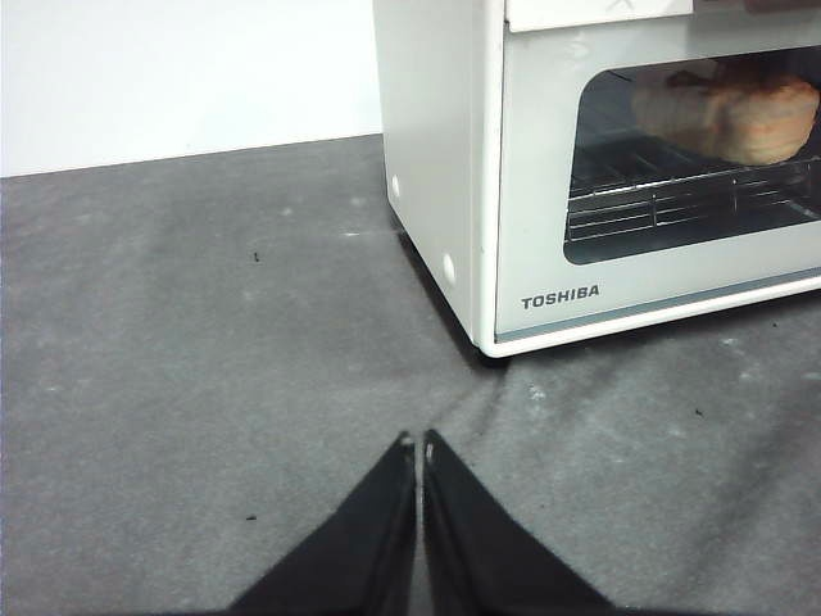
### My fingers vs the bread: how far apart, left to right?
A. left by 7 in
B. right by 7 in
B

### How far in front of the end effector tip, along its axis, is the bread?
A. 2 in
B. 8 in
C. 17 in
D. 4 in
B

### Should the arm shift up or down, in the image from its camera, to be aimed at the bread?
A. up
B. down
A

